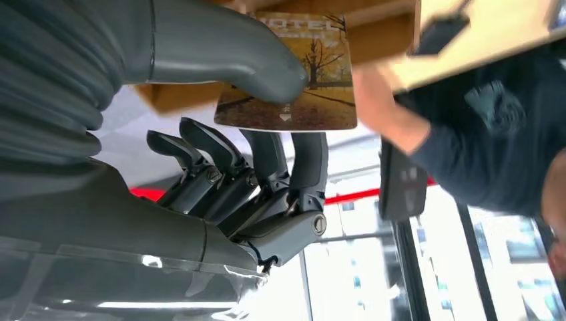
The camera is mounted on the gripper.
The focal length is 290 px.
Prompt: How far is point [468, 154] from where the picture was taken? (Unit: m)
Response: 0.512

